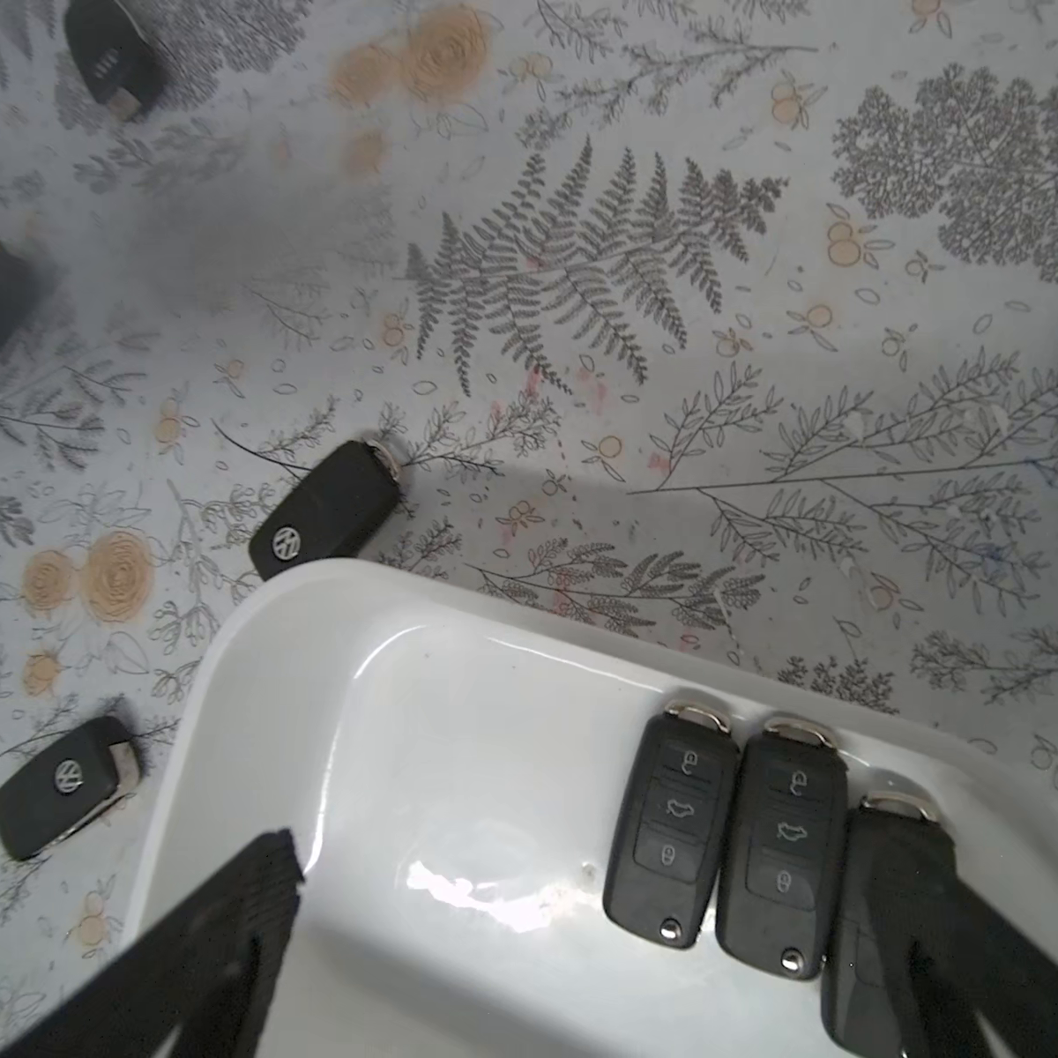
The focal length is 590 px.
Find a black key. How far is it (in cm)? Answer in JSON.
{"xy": [669, 835], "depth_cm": 18.8}
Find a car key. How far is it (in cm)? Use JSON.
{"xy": [793, 780], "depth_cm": 18.6}
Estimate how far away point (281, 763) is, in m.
0.23
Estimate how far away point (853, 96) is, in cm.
22.5
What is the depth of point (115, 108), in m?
0.29
